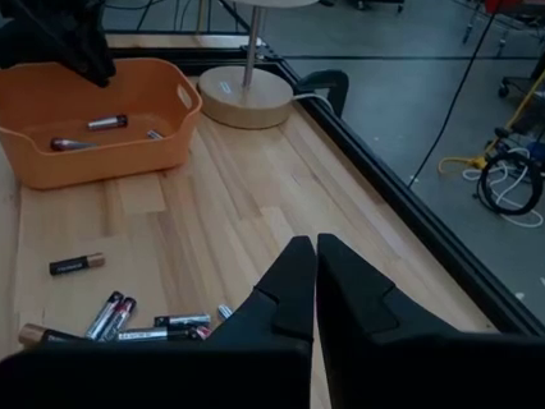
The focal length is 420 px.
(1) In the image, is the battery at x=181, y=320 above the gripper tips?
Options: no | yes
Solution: no
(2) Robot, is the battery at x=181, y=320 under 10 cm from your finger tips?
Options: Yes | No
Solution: No
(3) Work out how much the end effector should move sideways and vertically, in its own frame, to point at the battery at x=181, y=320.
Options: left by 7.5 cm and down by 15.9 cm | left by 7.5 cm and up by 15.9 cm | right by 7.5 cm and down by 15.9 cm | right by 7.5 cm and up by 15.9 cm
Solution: left by 7.5 cm and down by 15.9 cm
